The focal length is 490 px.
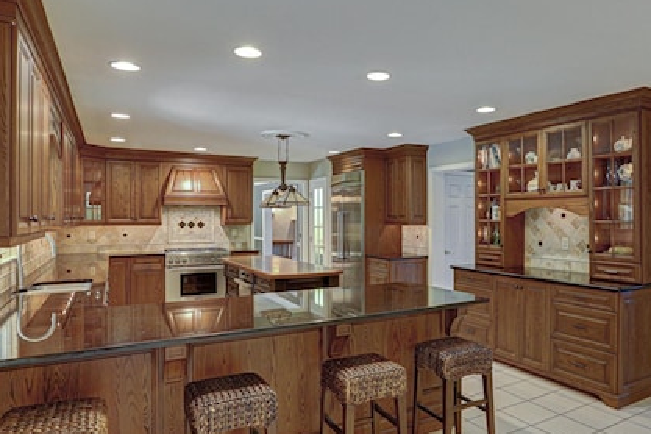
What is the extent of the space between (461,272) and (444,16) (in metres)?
3.19

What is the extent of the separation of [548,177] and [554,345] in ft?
4.93

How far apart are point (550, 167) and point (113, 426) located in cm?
381

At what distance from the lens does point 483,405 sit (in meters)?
2.72

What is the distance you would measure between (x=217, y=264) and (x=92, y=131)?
7.60 ft

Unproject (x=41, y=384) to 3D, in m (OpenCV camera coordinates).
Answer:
(-1.20, 0.72, 2.29)

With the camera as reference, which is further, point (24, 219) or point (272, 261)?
point (272, 261)

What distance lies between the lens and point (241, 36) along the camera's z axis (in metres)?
2.66

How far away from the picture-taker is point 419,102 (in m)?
3.97

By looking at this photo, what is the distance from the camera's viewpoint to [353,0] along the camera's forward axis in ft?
7.08

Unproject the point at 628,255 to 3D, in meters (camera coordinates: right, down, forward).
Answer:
(2.41, 0.31, 3.59)

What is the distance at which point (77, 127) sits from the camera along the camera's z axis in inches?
211

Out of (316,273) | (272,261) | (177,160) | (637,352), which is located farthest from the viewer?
(177,160)

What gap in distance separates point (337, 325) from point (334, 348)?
0.95 feet

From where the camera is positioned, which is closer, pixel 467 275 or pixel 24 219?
pixel 24 219

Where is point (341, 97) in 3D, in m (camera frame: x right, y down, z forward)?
(0.14, -0.95, 3.90)

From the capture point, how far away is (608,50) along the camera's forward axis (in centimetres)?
261

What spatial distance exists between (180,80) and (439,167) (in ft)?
11.7

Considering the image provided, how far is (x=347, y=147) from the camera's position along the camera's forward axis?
6.63 metres

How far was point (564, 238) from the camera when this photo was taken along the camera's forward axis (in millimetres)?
4466

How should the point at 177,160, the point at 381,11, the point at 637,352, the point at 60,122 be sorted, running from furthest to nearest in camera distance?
the point at 177,160 > the point at 60,122 > the point at 637,352 > the point at 381,11

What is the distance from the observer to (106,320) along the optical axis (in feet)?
8.25

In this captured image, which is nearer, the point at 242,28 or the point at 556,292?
the point at 242,28
